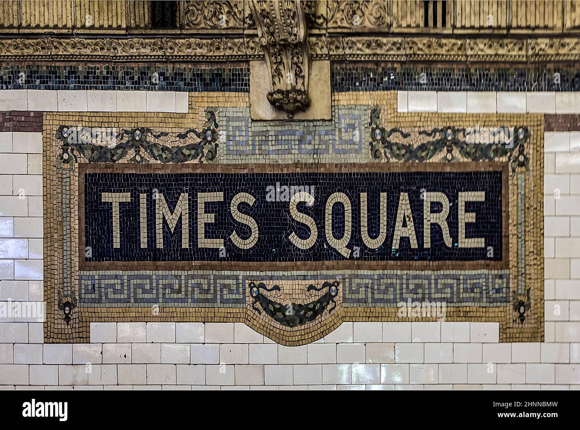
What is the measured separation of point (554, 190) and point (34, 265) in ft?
12.4

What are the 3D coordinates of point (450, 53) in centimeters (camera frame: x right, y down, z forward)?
(115, -115, 327)

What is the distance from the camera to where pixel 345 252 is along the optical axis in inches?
131

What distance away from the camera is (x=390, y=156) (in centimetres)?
331

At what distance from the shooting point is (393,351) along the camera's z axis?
3312 mm

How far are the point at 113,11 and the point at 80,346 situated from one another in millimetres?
2434

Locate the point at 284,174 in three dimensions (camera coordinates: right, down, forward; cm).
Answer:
(-4, -29, 332)

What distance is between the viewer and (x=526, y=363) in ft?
10.9

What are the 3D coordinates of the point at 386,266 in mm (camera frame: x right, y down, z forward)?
(697, 370, 3314)

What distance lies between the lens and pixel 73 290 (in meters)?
3.32

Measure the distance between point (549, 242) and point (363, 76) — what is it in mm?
1794

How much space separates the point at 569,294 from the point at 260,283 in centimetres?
222

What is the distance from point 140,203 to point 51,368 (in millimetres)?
1357

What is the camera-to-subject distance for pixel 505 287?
3.30 m

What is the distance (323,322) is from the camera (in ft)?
10.8

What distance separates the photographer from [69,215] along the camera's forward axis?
332 centimetres

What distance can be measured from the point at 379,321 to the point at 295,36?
2092 millimetres

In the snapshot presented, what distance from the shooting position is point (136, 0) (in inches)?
130
